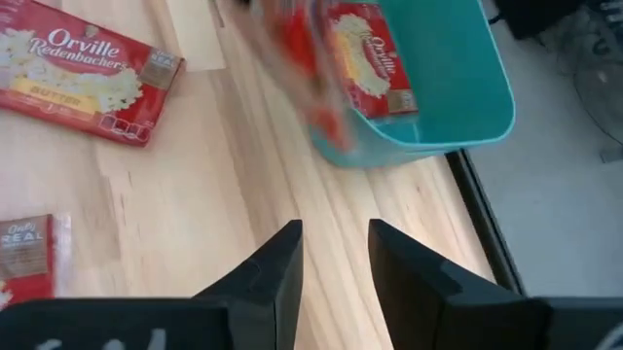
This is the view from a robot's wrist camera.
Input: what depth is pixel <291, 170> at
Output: Roughly 33.5cm.
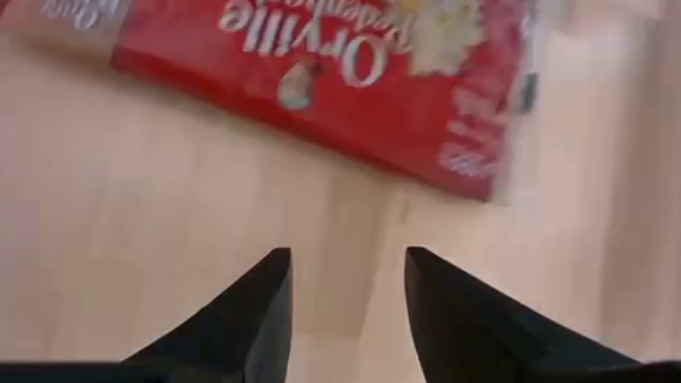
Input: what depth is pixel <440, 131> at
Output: Roughly 15.6cm.
